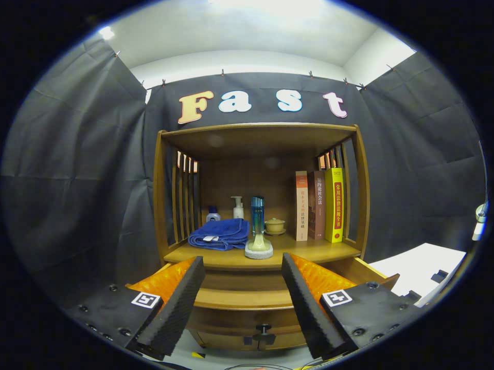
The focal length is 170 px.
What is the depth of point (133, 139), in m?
1.068
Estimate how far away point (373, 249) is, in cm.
92.9
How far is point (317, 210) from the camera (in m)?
0.548
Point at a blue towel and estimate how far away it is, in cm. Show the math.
Location: (230, 229)
Opposite edges: (188, 238), (250, 232)
Apparent size = √((250 - 188)² + (238 - 232)²) = 62 px
Actual size ≈ 20.5 cm
Distance = focal length × actual size / apparent size = 170 × 20.5 / 62 = 56.2 cm
